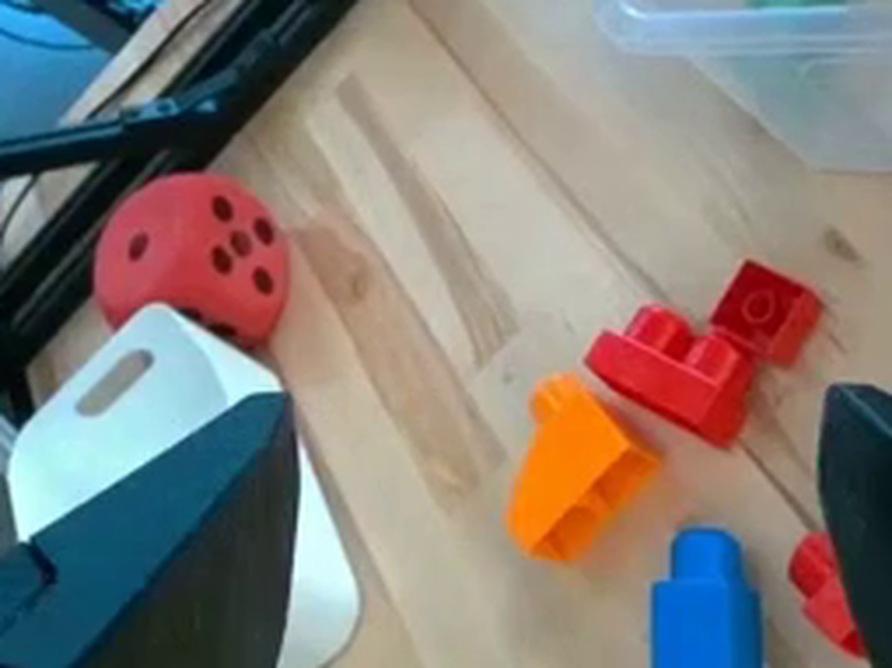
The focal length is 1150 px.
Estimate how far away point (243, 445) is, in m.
0.09
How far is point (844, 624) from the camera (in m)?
0.38
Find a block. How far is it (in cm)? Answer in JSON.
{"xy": [708, 662], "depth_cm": 40.5}
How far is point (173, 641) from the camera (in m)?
0.07
